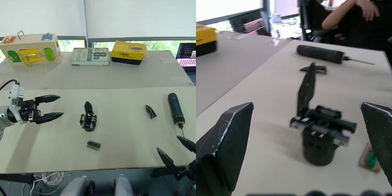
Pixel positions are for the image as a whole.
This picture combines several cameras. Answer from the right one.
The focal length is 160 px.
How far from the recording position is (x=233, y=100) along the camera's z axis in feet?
1.142

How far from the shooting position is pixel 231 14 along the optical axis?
112.3 cm

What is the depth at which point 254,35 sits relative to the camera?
0.788 m

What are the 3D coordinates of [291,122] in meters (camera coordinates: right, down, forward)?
(-0.004, 0.032, 0.211)

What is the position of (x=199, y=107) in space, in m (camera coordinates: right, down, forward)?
(-0.190, 0.019, 0.324)

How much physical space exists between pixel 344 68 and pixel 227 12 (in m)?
0.972

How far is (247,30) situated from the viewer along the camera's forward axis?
98.3cm

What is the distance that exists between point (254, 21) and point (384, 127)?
3.745 ft

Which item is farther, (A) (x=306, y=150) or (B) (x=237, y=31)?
(B) (x=237, y=31)

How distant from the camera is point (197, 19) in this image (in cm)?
88.4

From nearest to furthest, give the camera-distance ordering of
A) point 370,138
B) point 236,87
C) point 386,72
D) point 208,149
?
point 208,149
point 370,138
point 236,87
point 386,72

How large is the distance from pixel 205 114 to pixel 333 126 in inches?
9.45

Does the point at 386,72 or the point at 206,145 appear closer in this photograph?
the point at 206,145

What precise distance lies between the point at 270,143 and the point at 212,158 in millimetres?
202

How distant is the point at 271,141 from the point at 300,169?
6.4 cm

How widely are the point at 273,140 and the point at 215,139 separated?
0.666ft

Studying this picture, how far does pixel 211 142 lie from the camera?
0.062m

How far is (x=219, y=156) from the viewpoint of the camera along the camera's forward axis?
61 millimetres

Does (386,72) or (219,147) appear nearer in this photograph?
(219,147)

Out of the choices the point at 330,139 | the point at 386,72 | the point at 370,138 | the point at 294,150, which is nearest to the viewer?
the point at 370,138

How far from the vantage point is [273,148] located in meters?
0.247

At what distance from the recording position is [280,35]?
1.274 meters

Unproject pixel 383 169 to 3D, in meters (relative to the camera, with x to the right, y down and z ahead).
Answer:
(0.044, 0.035, 0.078)
